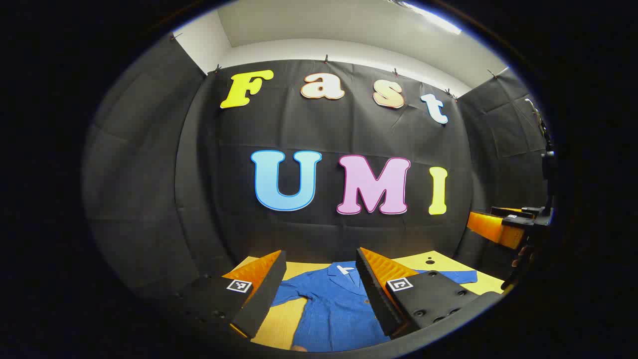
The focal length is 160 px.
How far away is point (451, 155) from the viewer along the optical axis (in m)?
0.764

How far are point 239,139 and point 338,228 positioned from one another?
28.31 inches

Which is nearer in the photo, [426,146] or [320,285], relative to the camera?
[320,285]

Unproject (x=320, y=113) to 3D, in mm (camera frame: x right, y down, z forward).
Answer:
(16, -401, 744)

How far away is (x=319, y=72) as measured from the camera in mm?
746

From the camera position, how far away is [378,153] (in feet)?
2.453

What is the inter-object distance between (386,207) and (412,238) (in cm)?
30.5

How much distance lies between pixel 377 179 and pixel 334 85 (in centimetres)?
64.4

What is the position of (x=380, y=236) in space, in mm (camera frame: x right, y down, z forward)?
(332, 320, 751)

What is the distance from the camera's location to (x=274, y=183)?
735 millimetres

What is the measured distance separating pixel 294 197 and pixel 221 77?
1027 mm

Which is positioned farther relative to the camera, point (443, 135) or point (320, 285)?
point (443, 135)

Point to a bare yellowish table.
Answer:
(448, 262)

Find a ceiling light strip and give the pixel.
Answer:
[430,18]

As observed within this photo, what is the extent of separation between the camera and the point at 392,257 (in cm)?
75.7

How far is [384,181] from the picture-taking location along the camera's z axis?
744 millimetres

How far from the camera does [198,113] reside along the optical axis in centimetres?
67.1

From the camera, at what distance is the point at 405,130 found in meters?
0.754
